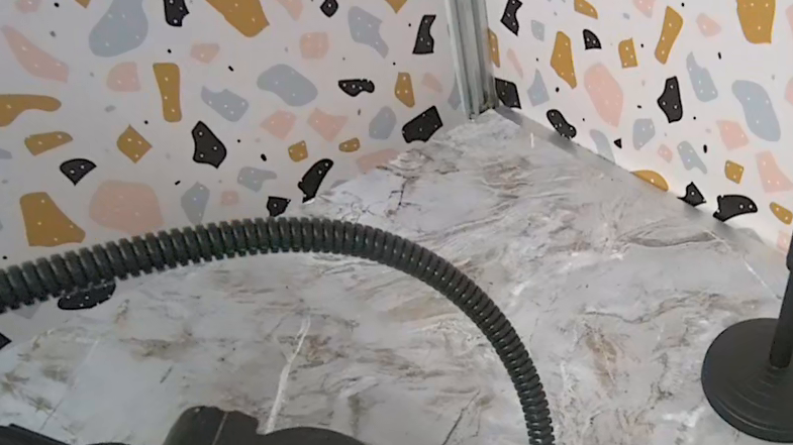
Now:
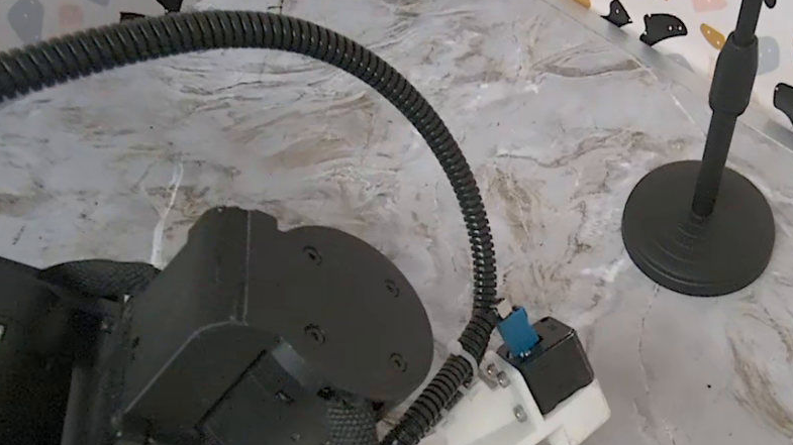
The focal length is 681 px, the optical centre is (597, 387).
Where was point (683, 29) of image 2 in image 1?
[754, 207]
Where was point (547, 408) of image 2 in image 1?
moved
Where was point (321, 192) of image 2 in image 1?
[428, 342]
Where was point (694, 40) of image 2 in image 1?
[764, 216]
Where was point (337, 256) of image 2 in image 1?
moved
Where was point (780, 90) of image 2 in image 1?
out of view
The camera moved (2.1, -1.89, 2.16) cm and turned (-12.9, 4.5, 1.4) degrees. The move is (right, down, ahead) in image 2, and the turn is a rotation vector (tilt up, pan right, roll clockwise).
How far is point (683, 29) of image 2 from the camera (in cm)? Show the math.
Match in image 1: (754, 207)
Lens distortion: small, but non-square pixels can throw off triangulation
Depth by eye ≈ 61.3 cm
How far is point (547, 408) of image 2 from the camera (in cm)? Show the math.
Match in image 1: it moved, so can't triangulate
Depth by eye ≈ 29.4 cm
